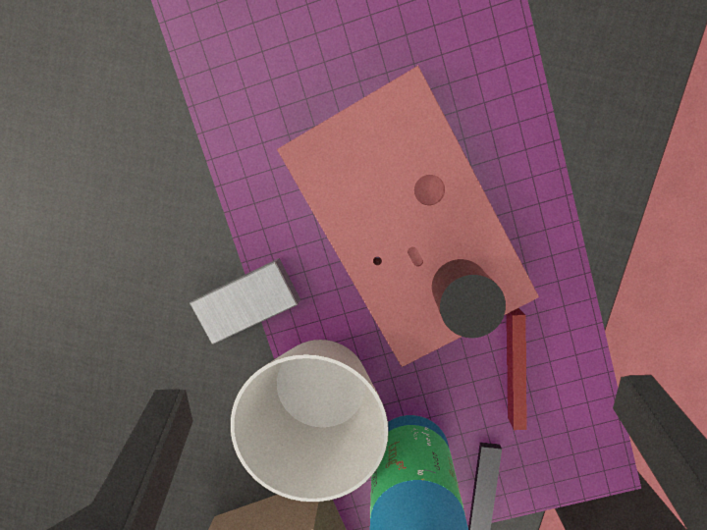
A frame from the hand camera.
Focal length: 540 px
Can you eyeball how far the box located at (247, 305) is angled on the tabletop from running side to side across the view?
26°
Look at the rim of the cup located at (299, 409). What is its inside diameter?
9 centimeters
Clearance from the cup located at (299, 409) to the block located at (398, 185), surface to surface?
2 centimeters
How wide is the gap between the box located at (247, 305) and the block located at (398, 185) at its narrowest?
4 centimeters
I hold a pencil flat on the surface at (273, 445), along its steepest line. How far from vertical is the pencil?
11°
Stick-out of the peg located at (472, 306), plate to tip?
5 centimeters
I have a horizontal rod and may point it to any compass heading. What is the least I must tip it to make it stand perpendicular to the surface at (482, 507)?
90°
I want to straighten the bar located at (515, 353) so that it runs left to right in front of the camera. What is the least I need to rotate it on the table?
86°
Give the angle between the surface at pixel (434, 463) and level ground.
90°
